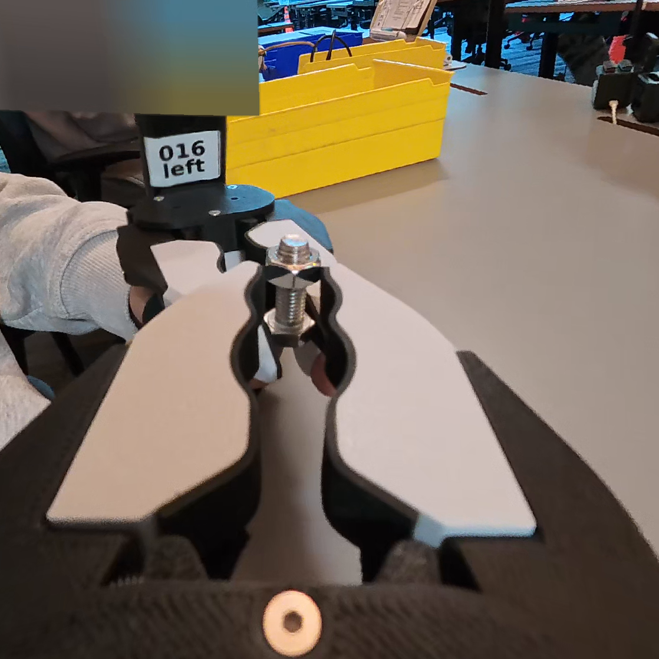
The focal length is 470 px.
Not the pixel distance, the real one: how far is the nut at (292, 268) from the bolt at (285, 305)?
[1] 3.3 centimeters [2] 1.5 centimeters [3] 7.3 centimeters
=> [2] 1.5 centimeters
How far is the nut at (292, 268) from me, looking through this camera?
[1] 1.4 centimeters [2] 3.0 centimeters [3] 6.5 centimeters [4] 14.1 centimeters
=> [4] 14.1 centimeters
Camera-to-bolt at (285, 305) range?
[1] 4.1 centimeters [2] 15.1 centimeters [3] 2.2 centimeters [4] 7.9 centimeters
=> [2] 15.1 centimeters
